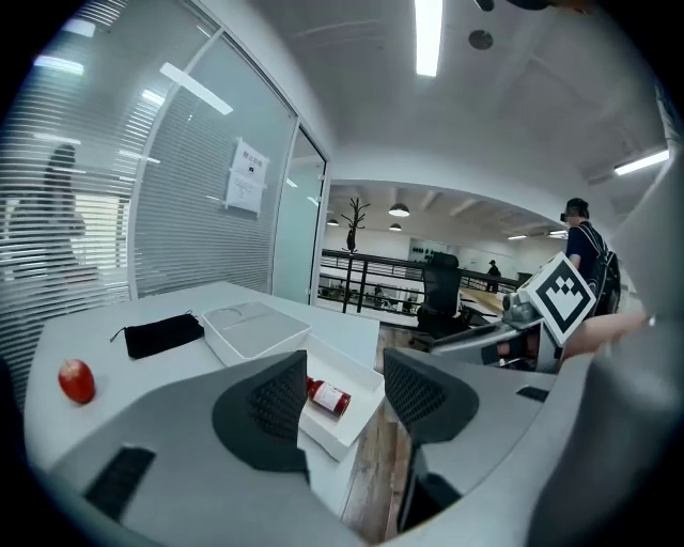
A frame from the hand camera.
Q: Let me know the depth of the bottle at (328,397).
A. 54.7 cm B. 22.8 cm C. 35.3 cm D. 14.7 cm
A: B
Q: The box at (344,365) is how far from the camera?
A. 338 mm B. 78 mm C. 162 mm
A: A
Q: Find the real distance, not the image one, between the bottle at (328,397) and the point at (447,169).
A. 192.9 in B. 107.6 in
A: B
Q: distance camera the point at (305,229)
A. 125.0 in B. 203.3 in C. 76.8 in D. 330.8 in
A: C
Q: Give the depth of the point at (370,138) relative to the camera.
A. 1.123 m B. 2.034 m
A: B
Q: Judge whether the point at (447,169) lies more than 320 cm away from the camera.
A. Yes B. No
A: B
